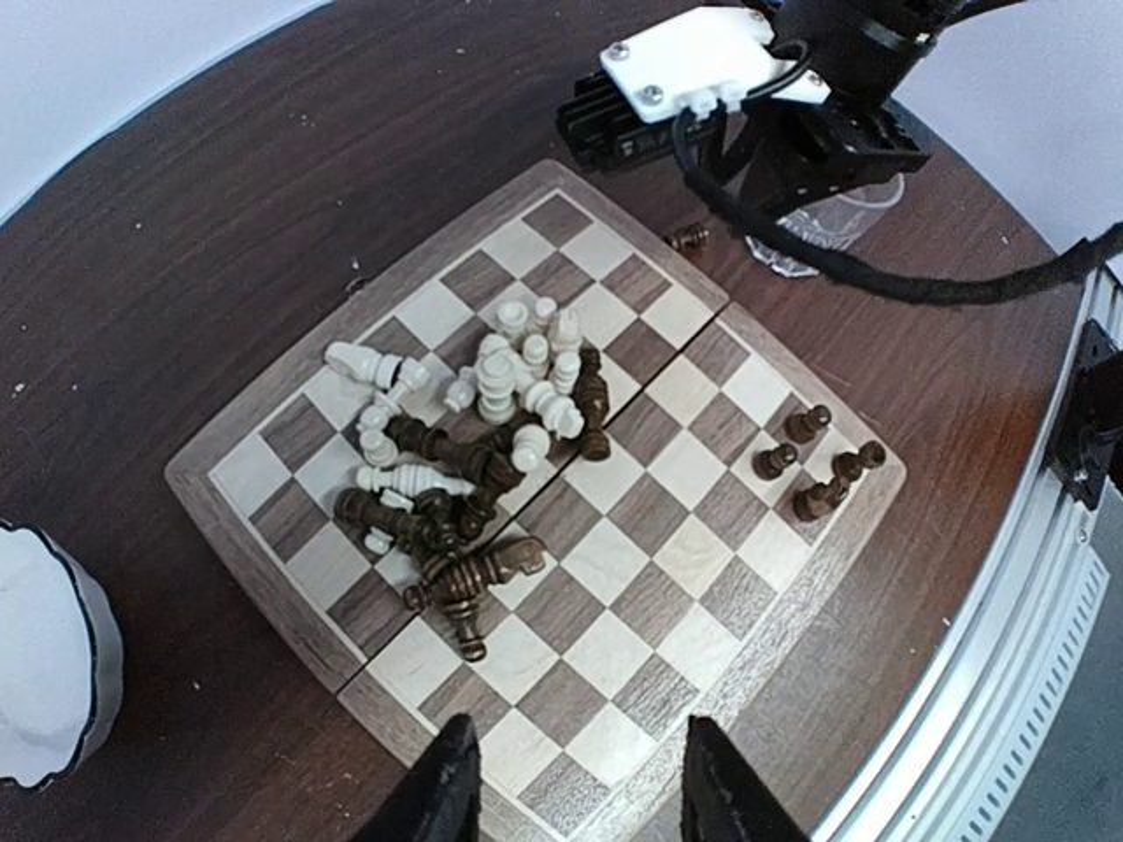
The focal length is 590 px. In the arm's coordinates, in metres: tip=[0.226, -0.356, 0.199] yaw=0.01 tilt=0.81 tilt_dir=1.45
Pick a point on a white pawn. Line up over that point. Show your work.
White pawn: at (532, 439)
Going straight down, the gripper lands at: (532, 691)
Gap right in the image ≈ -0.004 m
Gap up in the image ≈ 0.108 m
Image right, in the arm's axes = (cos(yaw), sin(yaw)) = (cos(0.01), sin(0.01)) = (1.000, 0.010)
Image up, in the arm's axes = (-sin(yaw), cos(yaw)) = (-0.010, 1.000)
Move = gap right · image right + gap up · image up = -0.004 · (1.000, 0.010) + 0.108 · (-0.010, 1.000) = (-0.005, 0.108) m
New position = tip + move = (0.226, -0.356) + (-0.005, 0.108) = (0.221, -0.248) m
Distance to move = √((-0.005)² + 0.108²) = 0.108 m
Lined up before moving (within 0.02 m)? 0.108 ≥ 0.02, so no
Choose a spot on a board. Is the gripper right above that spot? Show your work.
Board: at (685, 577)
Going straight down, the gripper lands at: (532, 691)
Gap right in the image ≈ 0.070 m
Gap up in the image ≈ 0.053 m
Image right, in the arm's axes = (cos(yaw), sin(yaw)) = (cos(0.01), sin(0.01)) = (1.000, 0.010)
Image up, in the arm's axes = (-sin(yaw), cos(yaw)) = (-0.010, 1.000)
Move = gap right · image right + gap up · image up = 0.070 · (1.000, 0.010) + 0.053 · (-0.010, 1.000) = (0.069, 0.054) m
New position = tip + move = (0.226, -0.356) + (0.069, 0.054) = (0.295, -0.302) m
Distance to move = √(0.069² + 0.054²) = 0.088 m
Lined up (within 0.02 m)? 0.088 ≥ 0.02, so no
